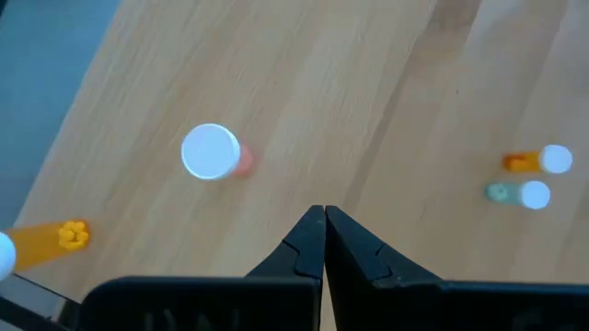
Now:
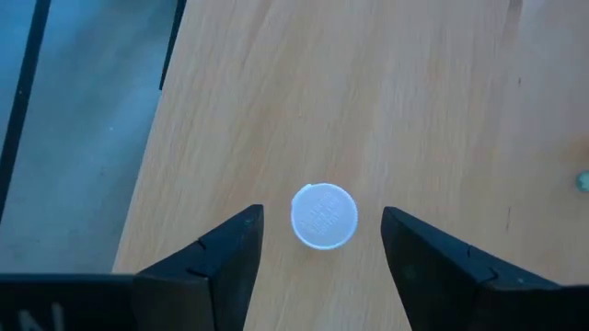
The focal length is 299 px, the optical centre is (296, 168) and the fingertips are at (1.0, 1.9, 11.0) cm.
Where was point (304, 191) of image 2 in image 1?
[197, 129]
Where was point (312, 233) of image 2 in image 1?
[196, 164]
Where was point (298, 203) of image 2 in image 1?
[190, 138]
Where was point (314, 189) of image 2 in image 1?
[203, 128]
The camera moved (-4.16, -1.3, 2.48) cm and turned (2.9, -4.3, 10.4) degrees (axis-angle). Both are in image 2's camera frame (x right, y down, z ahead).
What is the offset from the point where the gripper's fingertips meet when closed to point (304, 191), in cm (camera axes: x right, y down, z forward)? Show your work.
Same point in image 1: (197, 129)
Lens distortion: small
Corrected for the turn = (197, 129) rotated by (-2.9, 4.3, -10.4) degrees = (218, 161)
Shift in x = 218 − 304 = -86 px
Pixels from centre = 218 − 296 = -78 px
Depth = (focal length × move right − pixels from centre × move ahead) / shift = (299 × (-4.16) − (-78) × 2.48) / (-86) = (-1243.84 − (-193.44)) / (-86) = -1050.4 / (-86) = 12.2 cm
Right of the camera = (x − centre x) × depth / focal length = (304 − 296) × 12.2 / 299 = 0.3 cm
Down from the camera = (y − centre y) × depth / focal length = (191 − 168) × 12.2 / 299 = 0.9 cm
From the fingertips = (right, down, depth) − fingertips = (0.3, 0.9, 12.2) − (1.0, 1.9, 11.0) = (-0.7, -1.0, 1.2) cm
Would the fingertips close on that exact spot? maybe
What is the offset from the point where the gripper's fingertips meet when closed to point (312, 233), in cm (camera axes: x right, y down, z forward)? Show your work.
Same point in image 1: (196, 164)
Lens distortion: small
Corrected for the turn = (196, 164) rotated by (-2.9, 4.3, -10.4) degrees = (222, 195)
Shift in x = 222 − 312 = -90 px
Pixels from centre = 222 − 296 = -74 px
Depth = (focal length × move right − pixels from centre × move ahead) / shift = (299 × (-4.16) − (-74) × 2.48) / (-90) = (-1243.84 − (-183.52)) / (-90) = -1060.32 / (-90) = 11.8 cm
Right of the camera = (x − centre x) × depth / focal length = (312 − 296) × 11.8 / 299 = 0.6 cm
Down from the camera = (y − centre y) × depth / focal length = (233 − 168) × 11.8 / 299 = 2.6 cm
From the fingertips = (right, down, depth) − fingertips = (0.6, 2.6, 11.8) − (1.0, 1.9, 11.0) = (-0.4, 0.7, 0.8) cm
Would the fingertips close on that exact spot? maybe
